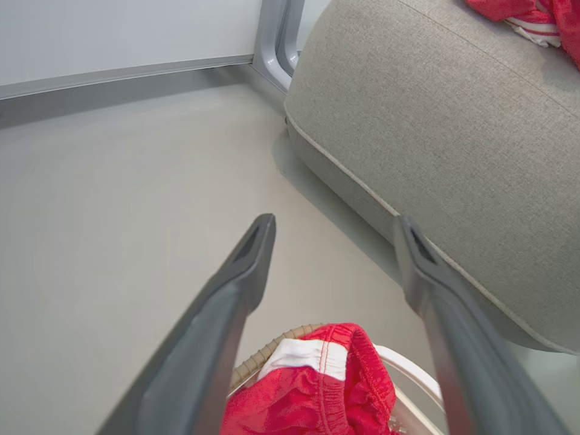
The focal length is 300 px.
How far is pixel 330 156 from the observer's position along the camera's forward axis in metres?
0.431

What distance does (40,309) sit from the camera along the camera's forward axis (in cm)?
33.2

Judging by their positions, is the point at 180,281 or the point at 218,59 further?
the point at 218,59

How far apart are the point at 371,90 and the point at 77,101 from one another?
490mm

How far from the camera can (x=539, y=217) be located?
0.907ft

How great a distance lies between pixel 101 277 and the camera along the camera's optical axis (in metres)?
0.367

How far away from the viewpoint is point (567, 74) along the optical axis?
258mm

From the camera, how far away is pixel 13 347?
30.7cm

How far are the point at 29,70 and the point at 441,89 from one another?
52.0 centimetres

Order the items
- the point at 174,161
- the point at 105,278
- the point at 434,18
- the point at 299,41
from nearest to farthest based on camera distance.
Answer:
the point at 434,18 → the point at 105,278 → the point at 174,161 → the point at 299,41

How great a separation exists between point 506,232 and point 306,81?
0.322 m

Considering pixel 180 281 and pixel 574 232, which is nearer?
pixel 574 232

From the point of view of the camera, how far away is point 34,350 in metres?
0.310

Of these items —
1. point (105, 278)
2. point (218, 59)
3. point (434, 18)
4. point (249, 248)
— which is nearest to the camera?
point (249, 248)

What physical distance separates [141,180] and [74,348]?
23.6 centimetres

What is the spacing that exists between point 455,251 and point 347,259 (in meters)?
0.169

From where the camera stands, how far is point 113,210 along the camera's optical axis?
0.422 meters

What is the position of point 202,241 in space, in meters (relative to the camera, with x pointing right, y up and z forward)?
(-0.120, -0.033, 0.429)

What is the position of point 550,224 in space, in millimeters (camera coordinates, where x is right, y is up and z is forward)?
(271, -8, 273)

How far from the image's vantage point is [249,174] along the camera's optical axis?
1.736 feet

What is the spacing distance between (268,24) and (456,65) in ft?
1.437

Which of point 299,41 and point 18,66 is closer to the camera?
point 18,66

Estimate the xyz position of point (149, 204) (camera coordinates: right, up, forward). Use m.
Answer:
(-0.197, 0.019, 0.442)
